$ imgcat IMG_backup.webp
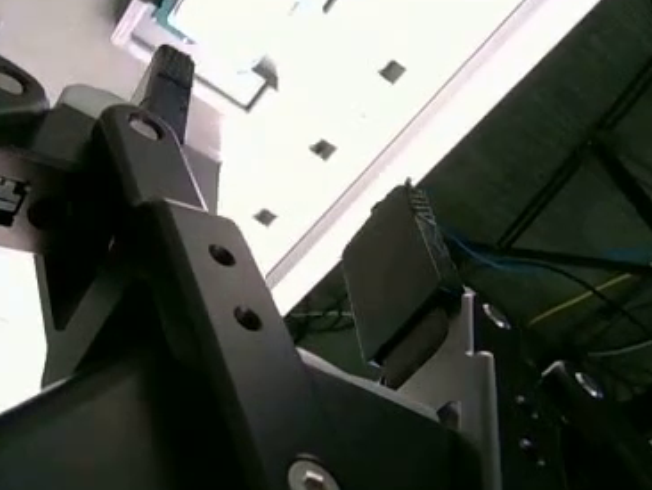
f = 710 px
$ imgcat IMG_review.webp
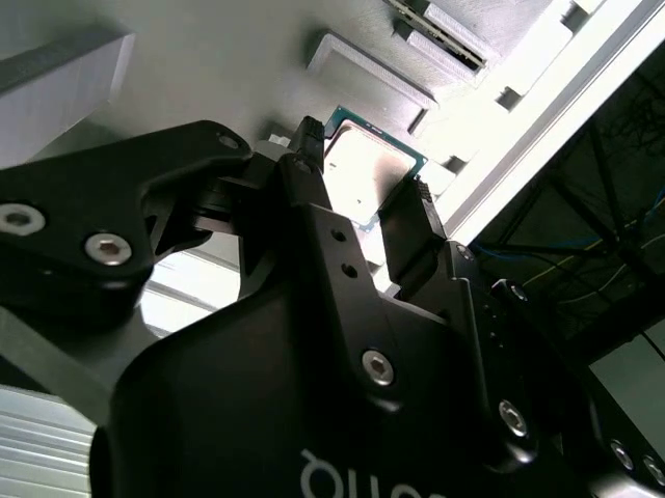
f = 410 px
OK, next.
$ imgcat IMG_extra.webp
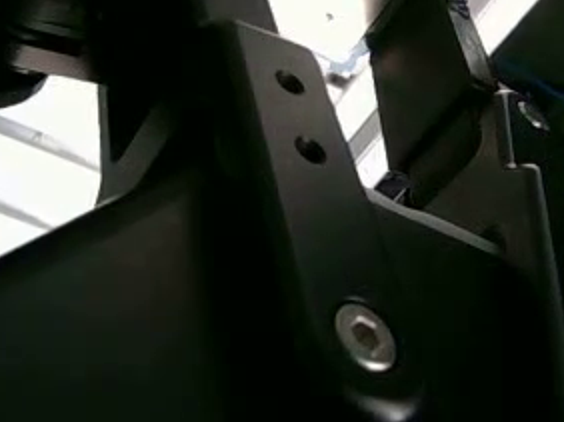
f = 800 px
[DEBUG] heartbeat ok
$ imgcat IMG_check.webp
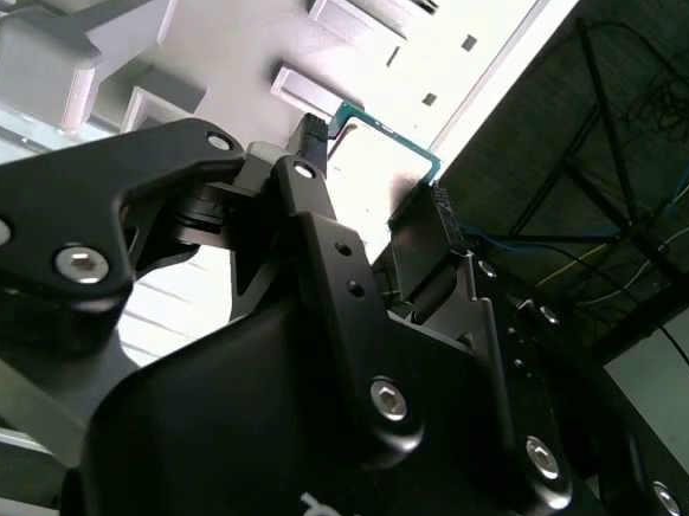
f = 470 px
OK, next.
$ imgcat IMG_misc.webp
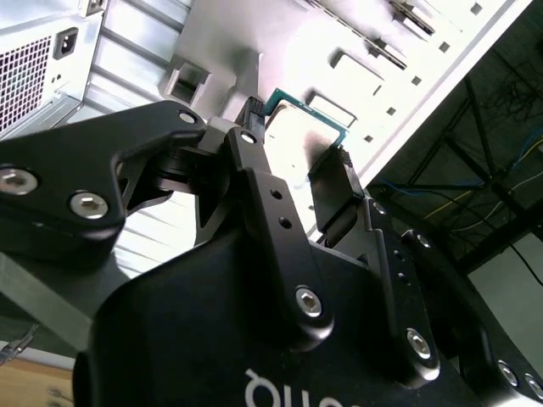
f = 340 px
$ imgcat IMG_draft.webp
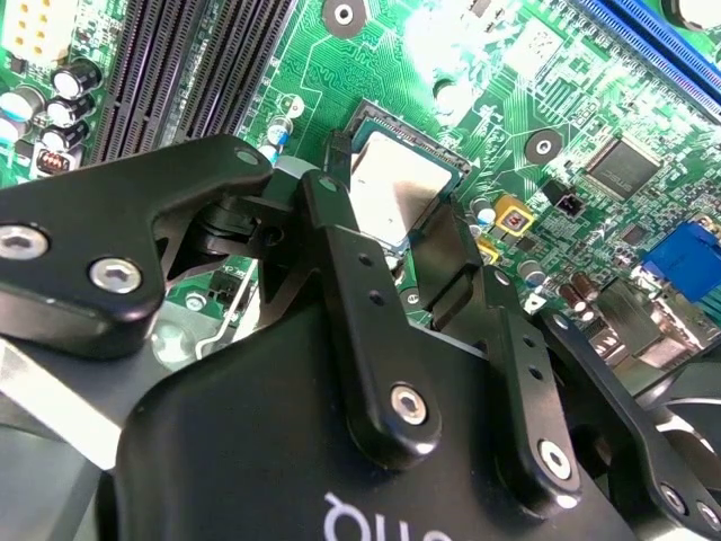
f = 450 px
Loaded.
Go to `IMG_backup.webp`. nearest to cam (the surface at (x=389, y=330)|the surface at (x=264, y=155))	the surface at (x=389, y=330)
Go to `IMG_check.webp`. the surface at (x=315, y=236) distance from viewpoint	89 millimetres
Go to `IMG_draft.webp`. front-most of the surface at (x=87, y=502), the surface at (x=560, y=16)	the surface at (x=560, y=16)
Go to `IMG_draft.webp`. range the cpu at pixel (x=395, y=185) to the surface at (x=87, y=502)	207 millimetres
